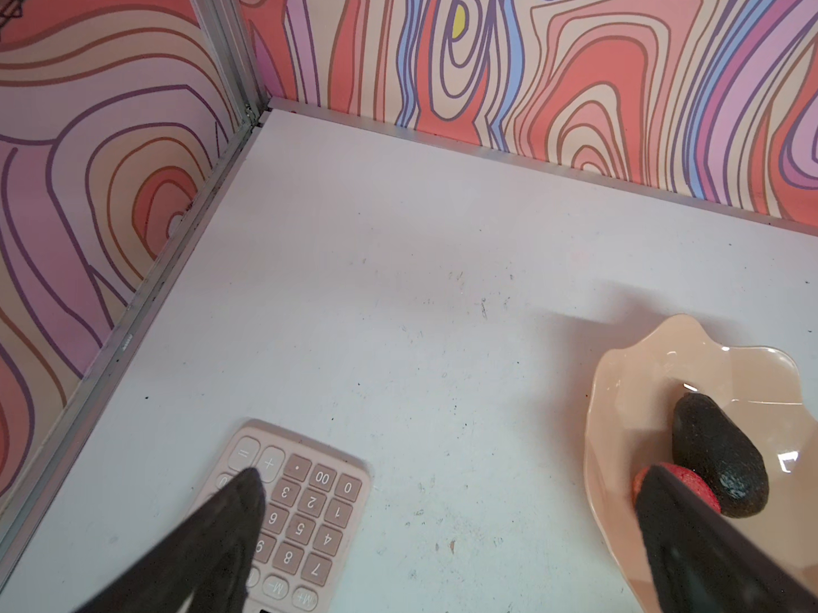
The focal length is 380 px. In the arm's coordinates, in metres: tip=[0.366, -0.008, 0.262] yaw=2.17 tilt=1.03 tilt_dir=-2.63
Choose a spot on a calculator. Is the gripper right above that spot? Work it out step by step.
Calculator: pixel (307, 519)
Where the gripper would land: (399, 518)
Error right in the image ≈ -0.070 m
Error up in the image ≈ 0.000 m
Image right, in the arm's axes = (cos(yaw), sin(yaw)) = (cos(2.17), sin(2.17)) = (-0.564, 0.826)
Image up, in the arm's axes = (-sin(yaw), cos(yaw)) = (-0.826, -0.564)
Move = error right * image right + error up * image up = -0.070 * (-0.564, 0.826) + 0.000 * (-0.826, -0.564) = (0.039, -0.058) m
Target = tip + move = (0.366, -0.008) + (0.039, -0.058) = (0.405, -0.066) m
Distance to move = sqrt(0.039^2 + (-0.058)^2) = 0.070 m
Lined up (within 0.02 m)? 0.070 >= 0.02, so no
